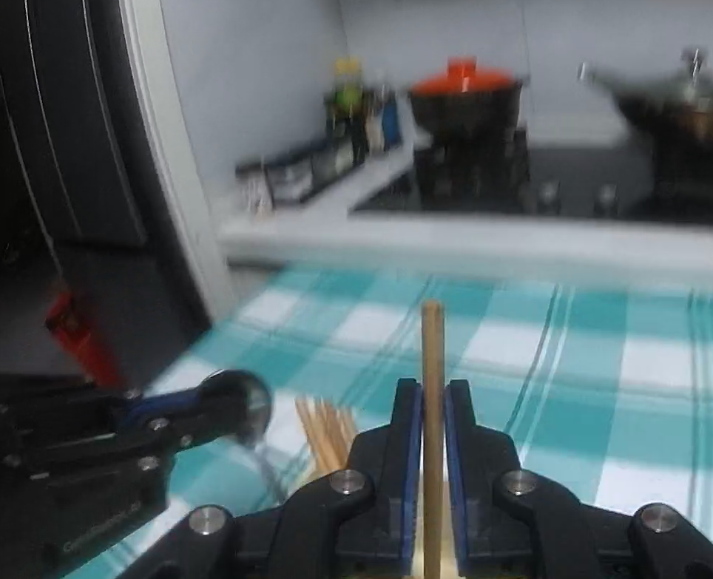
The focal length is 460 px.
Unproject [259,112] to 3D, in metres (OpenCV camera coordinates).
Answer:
(-0.212, -0.362, 0.885)

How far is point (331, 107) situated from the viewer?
3.368 ft

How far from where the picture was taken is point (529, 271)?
54.3 cm

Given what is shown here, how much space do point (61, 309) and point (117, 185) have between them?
103.5cm

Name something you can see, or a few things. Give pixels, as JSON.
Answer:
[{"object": "single wooden chopstick", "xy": [432, 426]}]

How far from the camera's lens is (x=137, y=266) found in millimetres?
975

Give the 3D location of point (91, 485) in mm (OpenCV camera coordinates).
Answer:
(-90, 64, 122)

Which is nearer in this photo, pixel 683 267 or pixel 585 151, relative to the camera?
pixel 683 267

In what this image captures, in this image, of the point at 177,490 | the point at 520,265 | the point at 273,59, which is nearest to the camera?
the point at 177,490

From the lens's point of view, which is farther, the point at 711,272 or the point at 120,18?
the point at 120,18

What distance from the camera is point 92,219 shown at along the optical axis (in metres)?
1.027

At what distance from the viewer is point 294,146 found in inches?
38.74

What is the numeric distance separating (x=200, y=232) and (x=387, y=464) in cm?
78.8

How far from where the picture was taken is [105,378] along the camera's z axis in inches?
64.53

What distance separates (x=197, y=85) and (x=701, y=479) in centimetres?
91.1

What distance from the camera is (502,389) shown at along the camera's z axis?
42.2cm

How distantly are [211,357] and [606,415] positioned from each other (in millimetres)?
484

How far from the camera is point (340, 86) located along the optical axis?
1.026 metres
